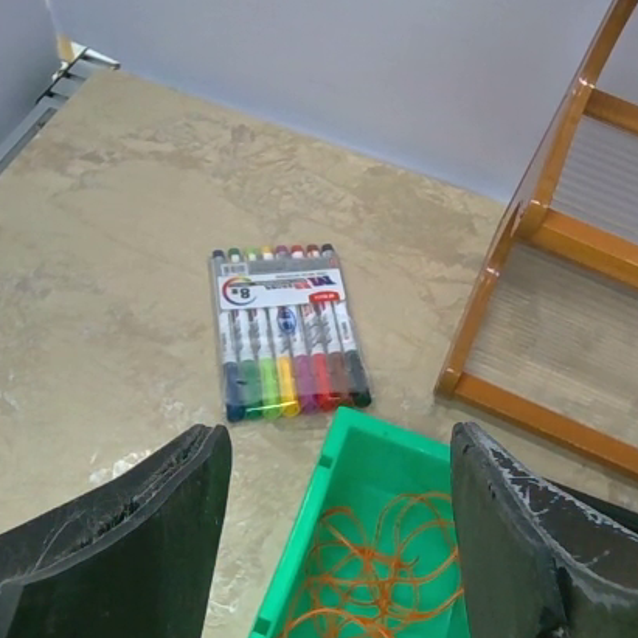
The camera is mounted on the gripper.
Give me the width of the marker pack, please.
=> Around 9.8 cm.
